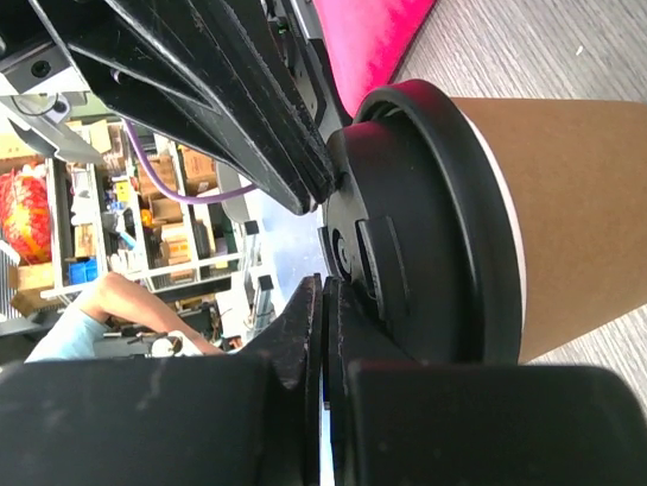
Measured from the camera, the closer of pixel <603, 86> and pixel <429, 75> is pixel <603, 86>.
The camera is separated from pixel <205, 83> by 4.3 inches.
In this photo, of pixel <20, 96> and pixel <543, 138>, the one closer to the camera is pixel <543, 138>.
Ranking pixel <179, 1> and pixel <151, 118> by depth, the farther comes out as pixel <151, 118>.
distance from pixel <20, 96> to pixel <543, 138> is roughly 35.1 inches
